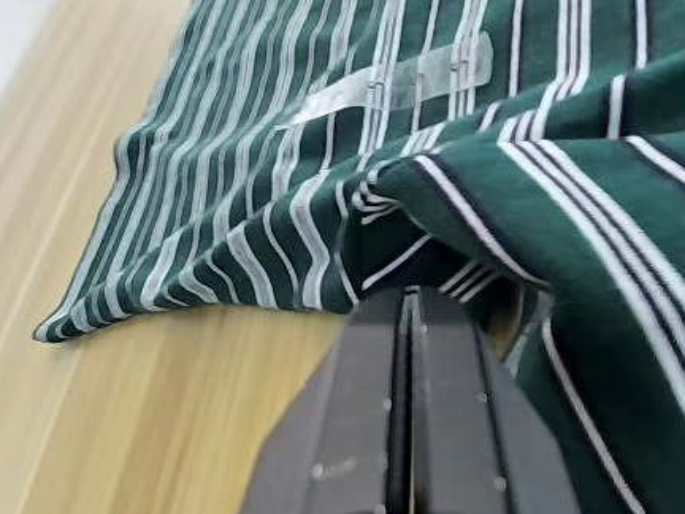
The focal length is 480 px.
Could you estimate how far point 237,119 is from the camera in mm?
263

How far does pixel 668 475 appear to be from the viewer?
0.06 metres

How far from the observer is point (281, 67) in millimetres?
254

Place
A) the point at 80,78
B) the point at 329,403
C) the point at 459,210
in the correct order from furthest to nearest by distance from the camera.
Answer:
the point at 80,78 > the point at 459,210 > the point at 329,403

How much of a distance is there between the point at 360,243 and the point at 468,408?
6.5 cm

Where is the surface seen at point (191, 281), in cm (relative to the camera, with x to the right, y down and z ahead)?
(-6.2, 1.0, 21.0)

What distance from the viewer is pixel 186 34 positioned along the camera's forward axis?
370mm

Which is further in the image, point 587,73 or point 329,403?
point 587,73

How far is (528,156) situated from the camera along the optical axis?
0.08 m

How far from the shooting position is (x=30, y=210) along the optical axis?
1.403 ft

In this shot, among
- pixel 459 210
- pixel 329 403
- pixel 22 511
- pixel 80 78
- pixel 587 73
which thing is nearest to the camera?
pixel 329 403

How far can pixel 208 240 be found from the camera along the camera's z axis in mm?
220

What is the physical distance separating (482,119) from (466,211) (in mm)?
76

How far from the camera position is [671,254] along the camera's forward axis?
64 millimetres

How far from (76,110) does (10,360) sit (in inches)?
9.56

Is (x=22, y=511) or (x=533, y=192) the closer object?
(x=533, y=192)

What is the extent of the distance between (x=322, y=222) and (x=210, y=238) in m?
0.09

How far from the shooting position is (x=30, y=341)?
31.9 cm

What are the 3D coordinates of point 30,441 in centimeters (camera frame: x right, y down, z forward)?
(-15.4, 9.2, 26.3)

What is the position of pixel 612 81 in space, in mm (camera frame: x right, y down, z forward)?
(70, -45, 116)

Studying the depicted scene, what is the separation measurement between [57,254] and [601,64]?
1.143 feet

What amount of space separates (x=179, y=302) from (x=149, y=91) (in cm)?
21.7

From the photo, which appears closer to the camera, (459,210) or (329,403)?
(329,403)
